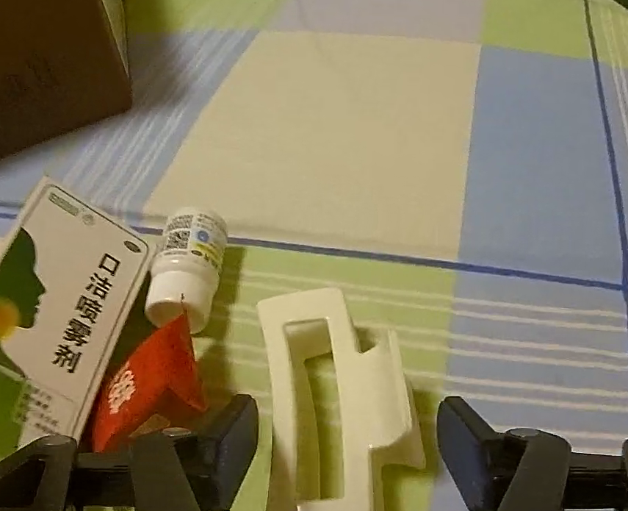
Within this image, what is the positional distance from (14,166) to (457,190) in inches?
9.84

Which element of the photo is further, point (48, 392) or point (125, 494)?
point (48, 392)

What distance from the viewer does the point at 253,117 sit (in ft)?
0.95

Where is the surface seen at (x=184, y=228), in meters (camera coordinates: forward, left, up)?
(0.216, 0.052, 0.011)

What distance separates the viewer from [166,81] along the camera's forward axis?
0.32 meters

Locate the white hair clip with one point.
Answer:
[341,415]

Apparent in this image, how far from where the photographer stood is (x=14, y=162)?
0.29 metres

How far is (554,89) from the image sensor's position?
28.7cm

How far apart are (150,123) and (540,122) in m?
0.22

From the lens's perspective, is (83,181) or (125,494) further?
(83,181)

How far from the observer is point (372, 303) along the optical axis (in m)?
0.21

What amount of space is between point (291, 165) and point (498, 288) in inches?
4.53

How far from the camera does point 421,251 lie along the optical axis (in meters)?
0.23

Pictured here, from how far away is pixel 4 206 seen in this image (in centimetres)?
27.2

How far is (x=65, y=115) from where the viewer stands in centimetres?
29.2

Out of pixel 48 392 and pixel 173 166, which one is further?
pixel 173 166

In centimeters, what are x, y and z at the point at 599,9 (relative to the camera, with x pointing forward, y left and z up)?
(34.4, -21.1, 18.8)

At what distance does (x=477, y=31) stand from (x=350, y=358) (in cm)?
25.7
